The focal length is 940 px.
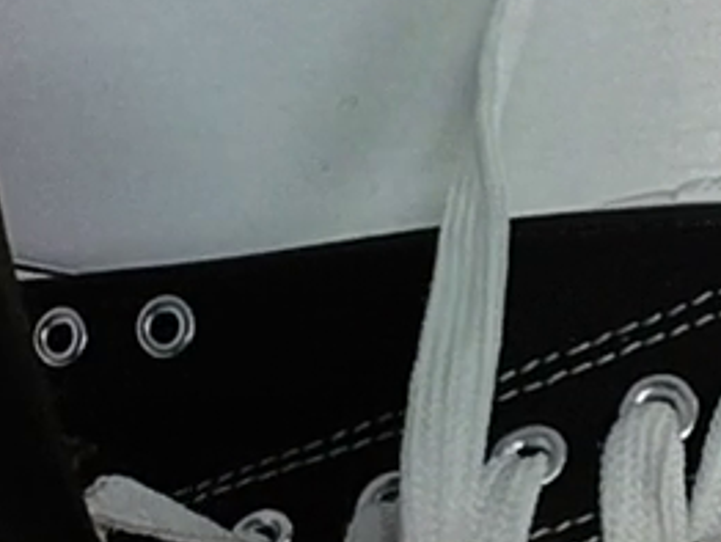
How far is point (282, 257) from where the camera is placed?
0.13 meters

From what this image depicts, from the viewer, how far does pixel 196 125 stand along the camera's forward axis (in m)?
0.17

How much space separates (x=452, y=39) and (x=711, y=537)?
0.09 m

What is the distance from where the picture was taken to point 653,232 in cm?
11.6

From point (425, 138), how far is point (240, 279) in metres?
0.04

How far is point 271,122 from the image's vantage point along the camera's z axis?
16.1cm

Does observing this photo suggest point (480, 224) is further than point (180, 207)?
No

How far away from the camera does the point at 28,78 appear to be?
0.577 ft

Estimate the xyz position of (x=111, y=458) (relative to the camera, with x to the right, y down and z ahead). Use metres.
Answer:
(-0.034, 0.026, 0.125)

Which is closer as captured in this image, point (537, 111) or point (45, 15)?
point (537, 111)

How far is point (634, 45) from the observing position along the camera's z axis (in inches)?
5.66

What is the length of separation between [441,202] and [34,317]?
67 mm

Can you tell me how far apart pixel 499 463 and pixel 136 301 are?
57mm

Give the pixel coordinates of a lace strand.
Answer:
[491,158]

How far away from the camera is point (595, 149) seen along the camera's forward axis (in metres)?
0.15

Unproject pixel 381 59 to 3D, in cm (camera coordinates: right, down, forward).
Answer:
(0.3, -3.6, 15.6)

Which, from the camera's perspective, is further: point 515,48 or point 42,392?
point 515,48

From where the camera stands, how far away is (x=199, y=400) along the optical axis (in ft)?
0.41
